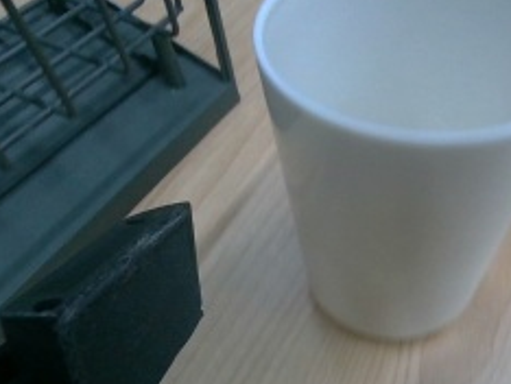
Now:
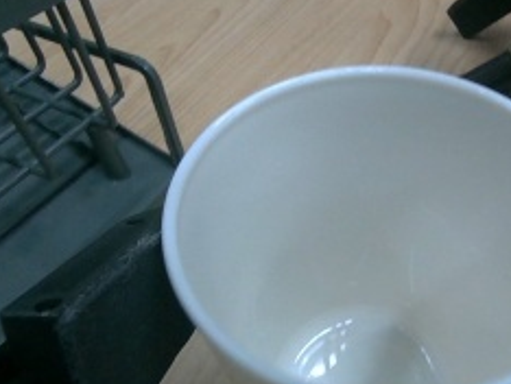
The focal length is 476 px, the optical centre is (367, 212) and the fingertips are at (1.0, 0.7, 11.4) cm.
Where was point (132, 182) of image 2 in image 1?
[187, 92]
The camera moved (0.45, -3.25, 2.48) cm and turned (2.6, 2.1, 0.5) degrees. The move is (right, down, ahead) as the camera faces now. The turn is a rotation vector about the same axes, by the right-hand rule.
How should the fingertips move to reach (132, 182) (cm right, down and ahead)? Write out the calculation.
In image 1: (187, 92)
Lens distortion: small
With the camera's turn undone = (187, 92) rotated by (-2.6, -2.1, -0.5) degrees = (168, 115)
Parallax in y = 115 - 182 = -67 px
Pixels from centre = 115 - 212 = -97 px
Depth = (focal length · move down - pixels from centre · move ahead) / parallax = (476 · (-3.25) - (-97) · 2.48) / (-67) = (-1547 - (-240.56)) / (-67) = -1306.44 / (-67) = 19.5 cm
Right of the camera = (x - centre x) · depth / focal length = (132 - 367) · 19.5 / 476 = -9.6 cm
Down from the camera = (y - centre y) · depth / focal length = (182 - 212) · 19.5 / 476 = -1.2 cm
From the fingertips = (right, down, depth) - fingertips = (-9.6, -1.2, 19.5) - (1.0, 0.7, 11.4) = (-10.6, -1.9, 8.1) cm
Between the fingers? no
